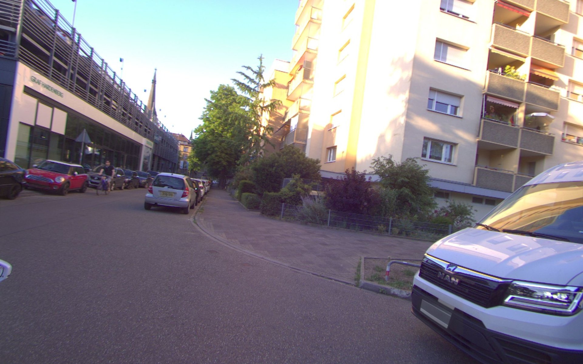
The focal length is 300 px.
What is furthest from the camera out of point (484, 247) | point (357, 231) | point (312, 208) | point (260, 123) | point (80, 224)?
point (260, 123)

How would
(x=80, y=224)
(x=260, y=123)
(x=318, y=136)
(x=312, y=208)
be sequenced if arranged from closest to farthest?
(x=80, y=224), (x=312, y=208), (x=318, y=136), (x=260, y=123)

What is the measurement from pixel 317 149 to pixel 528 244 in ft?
80.3

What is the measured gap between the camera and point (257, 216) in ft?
49.2

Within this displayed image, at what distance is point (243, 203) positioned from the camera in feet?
66.5

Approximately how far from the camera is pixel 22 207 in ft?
30.1

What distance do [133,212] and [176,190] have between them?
5.94 ft

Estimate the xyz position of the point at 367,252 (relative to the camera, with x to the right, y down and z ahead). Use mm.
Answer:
(2112, 1708, 8503)

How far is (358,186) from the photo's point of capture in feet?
41.4

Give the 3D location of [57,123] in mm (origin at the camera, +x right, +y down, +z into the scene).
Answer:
(-14968, -4091, 19042)

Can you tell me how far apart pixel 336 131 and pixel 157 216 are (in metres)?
16.6

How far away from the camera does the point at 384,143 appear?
18629 mm

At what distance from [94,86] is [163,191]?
1900 cm

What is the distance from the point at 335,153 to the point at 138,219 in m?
20.3

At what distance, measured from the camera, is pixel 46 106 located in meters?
17.5

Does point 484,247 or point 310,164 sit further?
point 310,164

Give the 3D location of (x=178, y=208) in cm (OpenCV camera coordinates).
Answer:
(-478, 74, 1253)

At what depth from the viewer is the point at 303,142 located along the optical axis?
91.2 feet

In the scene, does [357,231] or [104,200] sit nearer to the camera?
[357,231]

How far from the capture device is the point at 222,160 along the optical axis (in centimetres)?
4685

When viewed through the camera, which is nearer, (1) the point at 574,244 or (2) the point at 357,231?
(1) the point at 574,244

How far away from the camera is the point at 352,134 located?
21.9 m

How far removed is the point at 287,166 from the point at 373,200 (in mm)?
7142
